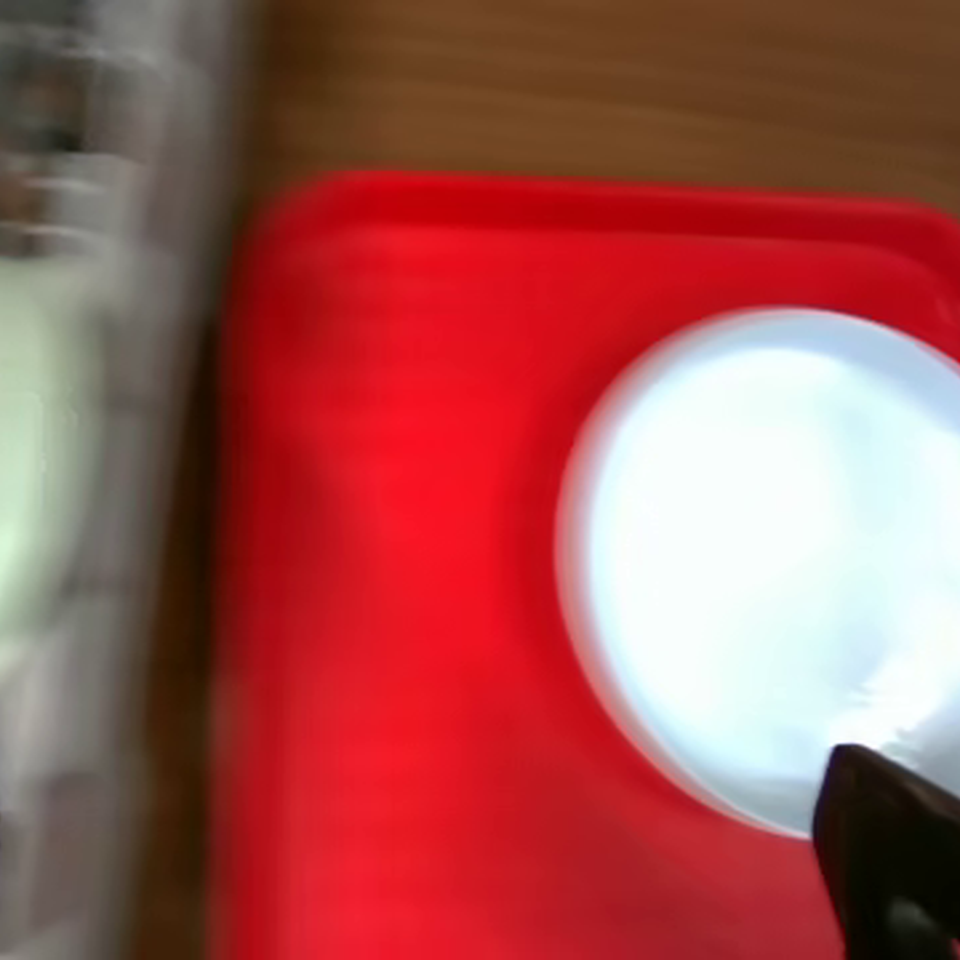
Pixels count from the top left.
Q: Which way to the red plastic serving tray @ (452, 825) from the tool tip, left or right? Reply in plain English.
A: I'm going with right.
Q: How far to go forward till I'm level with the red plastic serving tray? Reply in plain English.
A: 13.7 cm or so.
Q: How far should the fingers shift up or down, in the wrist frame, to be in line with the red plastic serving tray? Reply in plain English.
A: Go 15.7 cm down.
